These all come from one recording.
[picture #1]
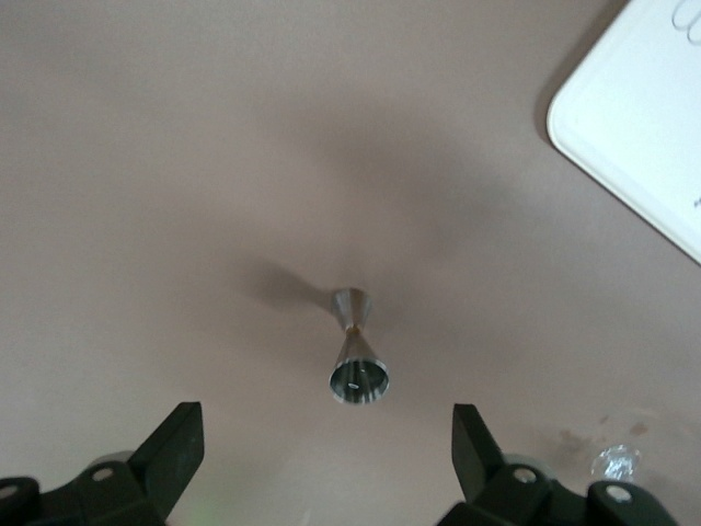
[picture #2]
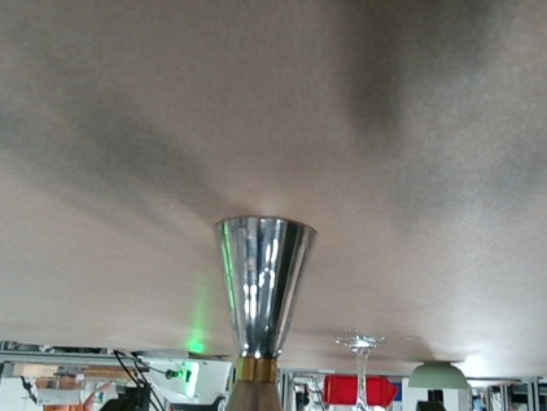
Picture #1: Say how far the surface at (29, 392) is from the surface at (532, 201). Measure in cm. 55.7
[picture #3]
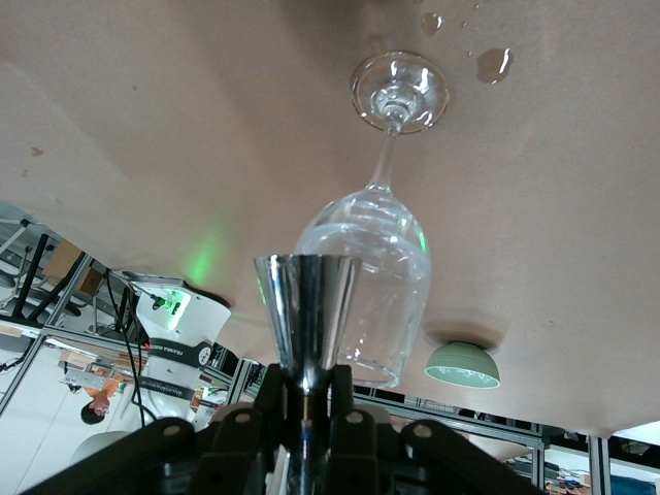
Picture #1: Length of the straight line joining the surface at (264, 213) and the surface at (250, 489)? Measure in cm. 37.6
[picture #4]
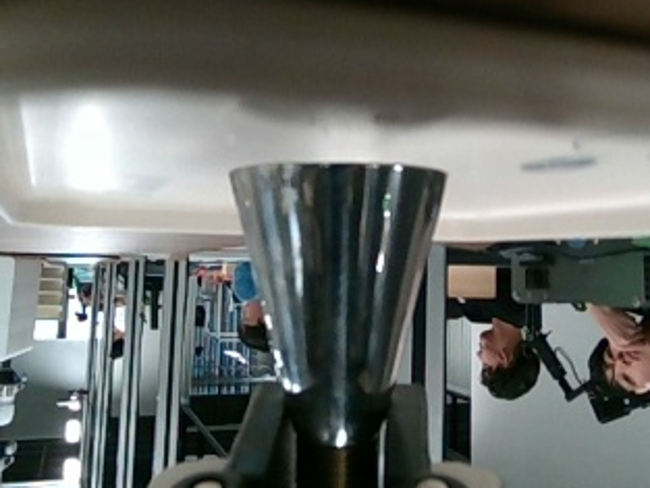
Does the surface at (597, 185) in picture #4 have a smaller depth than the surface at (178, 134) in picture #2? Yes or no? no
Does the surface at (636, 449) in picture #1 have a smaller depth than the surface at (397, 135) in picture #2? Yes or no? no
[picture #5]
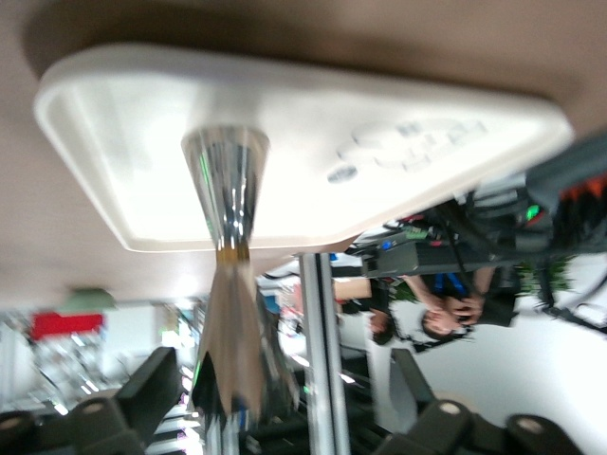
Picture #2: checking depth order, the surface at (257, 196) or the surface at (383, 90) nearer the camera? surface at (383, 90)
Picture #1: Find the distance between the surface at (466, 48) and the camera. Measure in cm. 33.3
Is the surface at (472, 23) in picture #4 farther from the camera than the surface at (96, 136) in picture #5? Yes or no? no
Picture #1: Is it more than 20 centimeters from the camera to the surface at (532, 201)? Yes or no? yes
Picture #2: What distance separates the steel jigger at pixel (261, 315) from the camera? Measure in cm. 17.9
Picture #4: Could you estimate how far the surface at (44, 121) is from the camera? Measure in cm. 10.1
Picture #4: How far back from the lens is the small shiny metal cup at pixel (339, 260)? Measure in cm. 13.6
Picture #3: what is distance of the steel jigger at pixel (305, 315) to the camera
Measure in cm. 13.4
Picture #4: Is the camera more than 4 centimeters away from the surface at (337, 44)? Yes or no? yes
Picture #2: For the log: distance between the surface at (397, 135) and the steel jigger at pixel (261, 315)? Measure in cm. 9.0
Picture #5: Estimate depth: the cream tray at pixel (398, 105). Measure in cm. 14.9
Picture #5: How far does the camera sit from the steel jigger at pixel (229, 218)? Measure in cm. 16.2
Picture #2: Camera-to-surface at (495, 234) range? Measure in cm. 18.2
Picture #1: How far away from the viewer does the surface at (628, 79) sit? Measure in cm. 35.0
